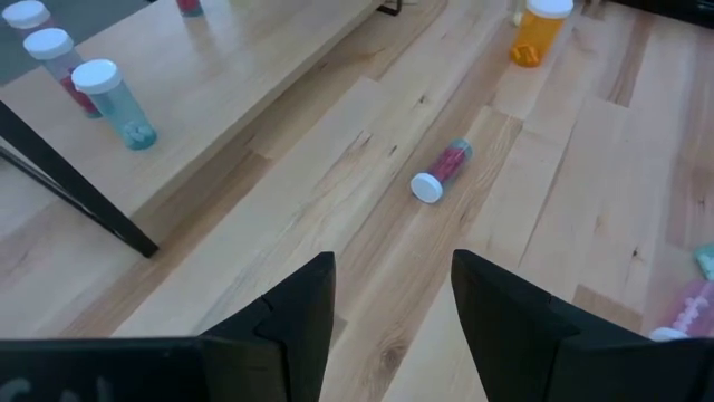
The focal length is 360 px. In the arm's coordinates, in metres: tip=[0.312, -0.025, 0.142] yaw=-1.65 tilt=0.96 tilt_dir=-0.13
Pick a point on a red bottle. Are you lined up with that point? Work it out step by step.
Red bottle: pixel (442, 169)
Where the gripper would land, going straight down: (362, 367)
Error right in the picture ≈ 0.067 m
Error up in the picture ≈ 0.152 m
Picture right, in the arm's axes = (cos(yaw), sin(yaw)) = (cos(-1.65), sin(-1.65)) = (-0.079, -0.997)
Picture up, in the arm's axes = (-sin(yaw), cos(yaw)) = (0.997, -0.079)
Move = error right · picture right + error up · picture up = 0.067 · (-0.079, -0.997) + 0.152 · (0.997, -0.079) = (0.146, -0.079) m
New position = tip + move = (0.312, -0.025) + (0.146, -0.079) = (0.458, -0.104) m
Length of the move = √(0.146² + (-0.079)²) = 0.166 m
Lined up (within 0.02 m)? 0.166 ≥ 0.02, so no
